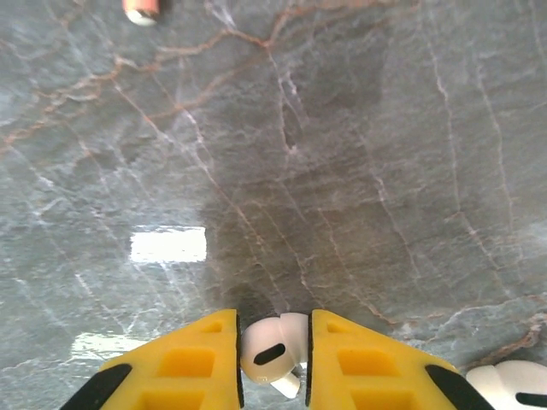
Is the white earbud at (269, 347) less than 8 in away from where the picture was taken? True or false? true
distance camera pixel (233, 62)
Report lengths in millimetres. 72 mm
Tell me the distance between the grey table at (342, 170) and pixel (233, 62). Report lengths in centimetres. 3.4 cm
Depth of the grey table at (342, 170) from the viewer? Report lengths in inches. 3.1 in
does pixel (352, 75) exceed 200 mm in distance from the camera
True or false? false
